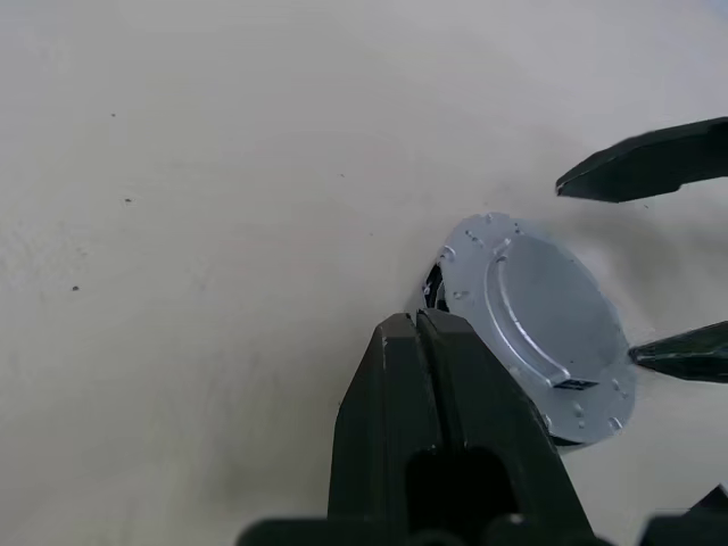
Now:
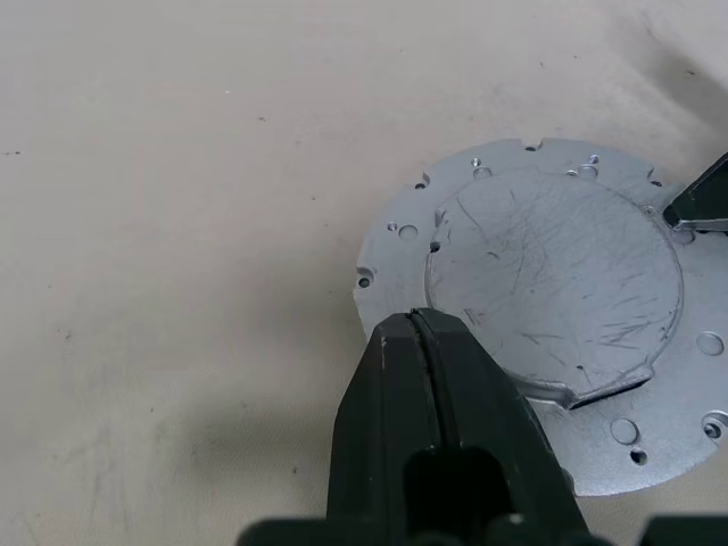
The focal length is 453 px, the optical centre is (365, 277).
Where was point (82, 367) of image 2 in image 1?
[231, 314]
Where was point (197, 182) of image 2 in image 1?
[317, 213]
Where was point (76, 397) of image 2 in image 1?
[225, 332]
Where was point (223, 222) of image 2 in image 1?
[332, 242]
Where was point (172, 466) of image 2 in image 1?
[282, 390]
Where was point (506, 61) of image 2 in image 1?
[536, 177]
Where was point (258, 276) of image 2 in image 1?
[351, 283]
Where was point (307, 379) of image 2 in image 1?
hidden
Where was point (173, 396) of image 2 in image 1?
[287, 346]
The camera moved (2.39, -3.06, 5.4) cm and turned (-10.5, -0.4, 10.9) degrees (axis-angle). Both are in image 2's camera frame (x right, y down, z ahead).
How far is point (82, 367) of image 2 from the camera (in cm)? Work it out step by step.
In image 1: (231, 314)
Lens distortion: small
Without the rotation = (231, 314) rotated by (10.5, 0.4, -10.9) degrees = (236, 256)
Disparity in x = 236 - 82 = 154 px
Pixels from centre = 236 - 365 = -129 px
Depth = (focal length * move right - pixels from centre * move ahead) / disparity = (453 * 2.39 - (-129) * 5.4) / 154 = (1082.67 - (-696.6)) / 154 = 1779.27 / 154 = 11.6 cm
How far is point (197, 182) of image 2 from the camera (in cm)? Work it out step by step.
In image 1: (317, 213)
Lens distortion: small
Without the rotation = (317, 213) rotated by (10.5, 0.4, -10.9) degrees = (298, 136)
Disparity in x = 298 - 197 = 101 px
Pixels from centre = 298 - 365 = -67 px
Depth = (focal length * move right - pixels from centre * move ahead) / disparity = (453 * 2.39 - (-67) * 5.4) / 101 = (1082.67 - (-361.8)) / 101 = 1444.47 / 101 = 14.3 cm
